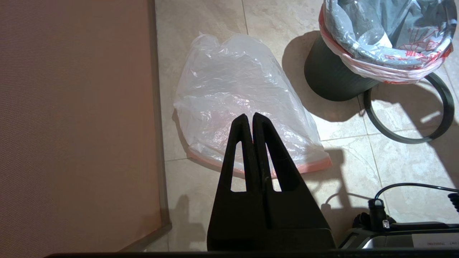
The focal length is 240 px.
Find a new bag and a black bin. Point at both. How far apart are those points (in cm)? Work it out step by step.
New bag: pixel (244, 96), depth ≈ 56.7 cm
Black bin: pixel (334, 79), depth ≈ 60.1 cm
Offset across the image ≈ 23.9 cm
Depth offset = 60.1 − 56.7 = 3.4 cm
Distance = √(offset across the image² + depth offset²) = √(23.9² + 3.4²) = 24.1 cm
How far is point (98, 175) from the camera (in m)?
0.353
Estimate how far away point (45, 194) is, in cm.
25.3
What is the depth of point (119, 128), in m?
0.429
